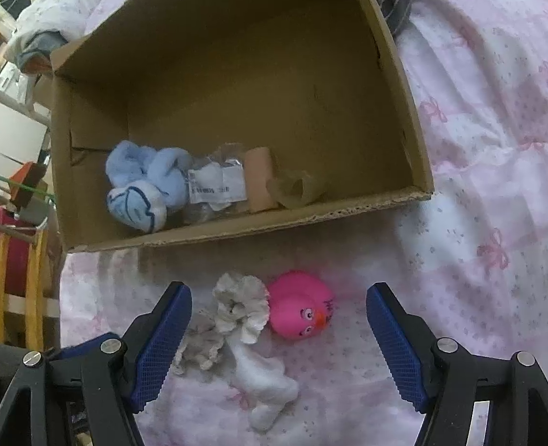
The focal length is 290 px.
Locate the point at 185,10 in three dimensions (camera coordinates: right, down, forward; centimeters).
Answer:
(-7.3, -16.9, 18.2)

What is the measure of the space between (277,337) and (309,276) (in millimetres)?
53

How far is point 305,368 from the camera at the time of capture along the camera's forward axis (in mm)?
180

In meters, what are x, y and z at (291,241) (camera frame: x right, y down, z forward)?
(0.012, 0.013, 0.203)

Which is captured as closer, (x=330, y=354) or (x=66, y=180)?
(x=330, y=354)

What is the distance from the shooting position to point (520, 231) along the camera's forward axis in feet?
0.42

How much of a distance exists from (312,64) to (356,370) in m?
0.23

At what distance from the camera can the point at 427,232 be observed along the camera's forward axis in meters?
0.16

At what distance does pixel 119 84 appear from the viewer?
27.0 cm

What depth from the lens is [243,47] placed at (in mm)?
230

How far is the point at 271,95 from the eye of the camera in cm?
22.5

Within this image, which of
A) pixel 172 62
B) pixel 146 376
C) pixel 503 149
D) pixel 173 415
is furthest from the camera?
pixel 172 62

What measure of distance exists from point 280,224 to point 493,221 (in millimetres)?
126

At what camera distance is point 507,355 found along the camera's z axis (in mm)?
125

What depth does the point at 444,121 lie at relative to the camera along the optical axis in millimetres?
182

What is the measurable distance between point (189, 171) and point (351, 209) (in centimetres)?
16.6

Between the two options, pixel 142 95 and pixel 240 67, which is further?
pixel 142 95

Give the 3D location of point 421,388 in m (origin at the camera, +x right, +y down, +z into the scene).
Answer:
(0.039, 0.045, 0.062)

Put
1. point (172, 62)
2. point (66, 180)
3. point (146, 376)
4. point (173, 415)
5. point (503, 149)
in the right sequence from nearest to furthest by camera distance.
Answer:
point (146, 376) < point (503, 149) < point (173, 415) < point (66, 180) < point (172, 62)

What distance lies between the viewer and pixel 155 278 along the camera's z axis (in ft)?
0.83

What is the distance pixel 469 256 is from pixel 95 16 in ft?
2.54

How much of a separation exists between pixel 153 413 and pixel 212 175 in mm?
216

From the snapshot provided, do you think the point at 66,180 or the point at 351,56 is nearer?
the point at 351,56
